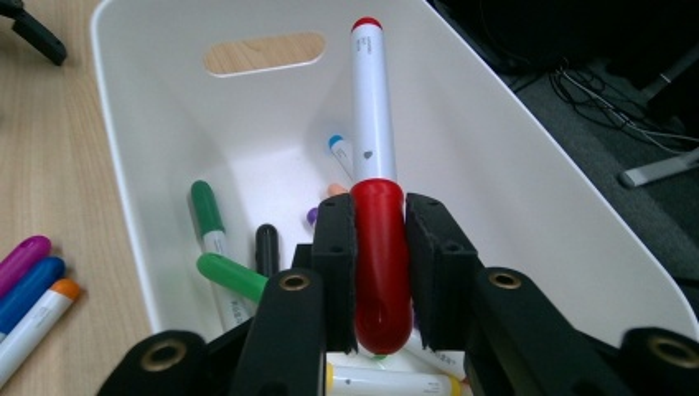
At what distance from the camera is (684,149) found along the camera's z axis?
4.996ft

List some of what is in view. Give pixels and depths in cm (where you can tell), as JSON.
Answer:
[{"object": "red marker", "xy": [375, 155]}, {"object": "white bin", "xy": [511, 149], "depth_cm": 19.5}]

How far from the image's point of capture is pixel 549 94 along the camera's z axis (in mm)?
1547

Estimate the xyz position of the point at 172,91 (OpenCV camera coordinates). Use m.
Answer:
(-0.109, -0.066, 0.221)

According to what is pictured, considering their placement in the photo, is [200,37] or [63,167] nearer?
[200,37]

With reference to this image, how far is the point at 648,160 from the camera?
1.446m

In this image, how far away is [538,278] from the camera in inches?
8.00

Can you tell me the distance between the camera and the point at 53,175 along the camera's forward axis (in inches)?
10.53

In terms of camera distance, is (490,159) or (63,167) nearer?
(490,159)

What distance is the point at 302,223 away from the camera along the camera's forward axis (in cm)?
28.2

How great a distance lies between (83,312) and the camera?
0.739 ft

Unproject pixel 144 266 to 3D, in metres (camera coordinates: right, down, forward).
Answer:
(-0.061, 0.020, 0.106)

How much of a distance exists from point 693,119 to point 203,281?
207.5 centimetres

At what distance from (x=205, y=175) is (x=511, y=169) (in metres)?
0.219

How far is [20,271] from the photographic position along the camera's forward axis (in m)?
0.217

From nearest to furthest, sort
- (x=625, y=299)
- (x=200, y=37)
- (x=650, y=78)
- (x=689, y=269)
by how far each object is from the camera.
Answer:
(x=625, y=299) → (x=200, y=37) → (x=689, y=269) → (x=650, y=78)

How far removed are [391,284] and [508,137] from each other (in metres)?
0.142

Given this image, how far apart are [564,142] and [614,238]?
146.1 centimetres
